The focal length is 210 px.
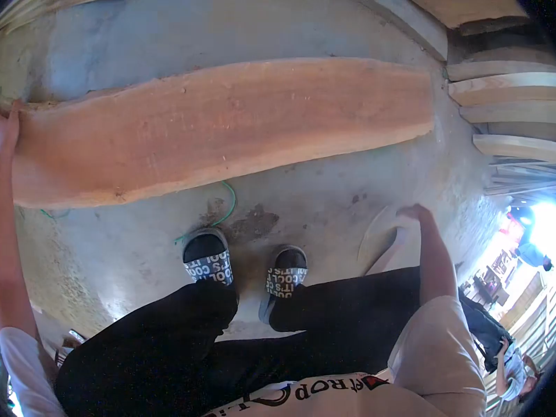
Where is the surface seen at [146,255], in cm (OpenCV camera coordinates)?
(-31.8, 11.8, 44.2)

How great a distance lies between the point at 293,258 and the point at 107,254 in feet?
1.63

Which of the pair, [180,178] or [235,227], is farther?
[235,227]

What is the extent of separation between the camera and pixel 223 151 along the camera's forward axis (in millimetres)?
317

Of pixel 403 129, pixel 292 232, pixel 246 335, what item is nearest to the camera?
pixel 403 129

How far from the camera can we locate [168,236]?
1.424ft

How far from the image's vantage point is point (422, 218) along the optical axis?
0.45 m

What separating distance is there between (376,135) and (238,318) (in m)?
0.71

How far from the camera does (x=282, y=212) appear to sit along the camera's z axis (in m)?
0.49

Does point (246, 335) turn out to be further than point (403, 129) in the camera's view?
Yes

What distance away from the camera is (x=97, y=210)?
0.35m

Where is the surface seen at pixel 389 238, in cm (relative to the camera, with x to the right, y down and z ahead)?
(40.3, 10.6, 69.1)

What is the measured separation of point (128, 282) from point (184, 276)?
184 mm

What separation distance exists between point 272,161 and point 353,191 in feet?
0.90

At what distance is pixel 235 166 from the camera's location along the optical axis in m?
0.33

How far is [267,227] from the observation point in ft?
1.64

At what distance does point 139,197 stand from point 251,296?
48.4 cm

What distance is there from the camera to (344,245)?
0.61m

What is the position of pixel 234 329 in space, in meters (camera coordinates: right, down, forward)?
(-0.155, 0.449, 0.690)

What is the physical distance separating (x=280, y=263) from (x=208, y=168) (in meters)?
0.32

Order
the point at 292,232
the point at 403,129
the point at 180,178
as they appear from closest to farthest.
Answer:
the point at 180,178 < the point at 403,129 < the point at 292,232

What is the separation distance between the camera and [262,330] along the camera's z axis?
73.7cm
